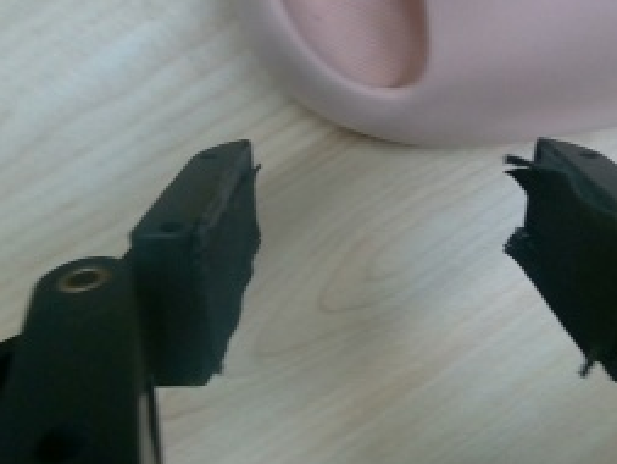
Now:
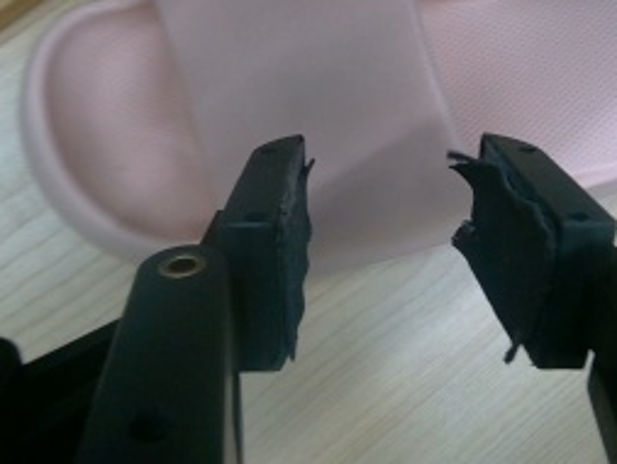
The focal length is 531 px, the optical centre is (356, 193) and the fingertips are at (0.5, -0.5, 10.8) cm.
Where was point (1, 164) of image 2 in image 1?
[185, 15]
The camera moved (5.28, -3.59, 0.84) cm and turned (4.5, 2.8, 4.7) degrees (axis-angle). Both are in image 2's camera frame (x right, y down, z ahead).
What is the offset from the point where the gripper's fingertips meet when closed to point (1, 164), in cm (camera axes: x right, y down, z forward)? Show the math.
In image 1: (185, 15)
Lens distortion: small
Without the rotation = (185, 15) rotated by (-4.5, -2.8, -4.7) degrees = (148, 73)
Parallax in x = 148 − 1 = 147 px
Pixels from centre = 148 − 356 = -208 px
Depth = (focal length × move right − pixels from centre × move ahead) / parallax = (531 × 5.28 − (-208) × 0.84) / 147 = (2803.68 − (-174.72)) / 147 = 2978.4 / 147 = 20.3 cm
Right of the camera = (x − centre x) × depth / focal length = (1 − 356) × 20.3 / 531 = -13.6 cm
Down from the camera = (y − centre y) × depth / focal length = (164 − 193) × 20.3 / 531 = -1.1 cm
Offset = (right, down, depth) − fingertips = (-13.6, -1.1, 20.3) − (0.5, -0.5, 10.8) = (-14.1, -0.6, 9.5) cm
Between the fingers? no
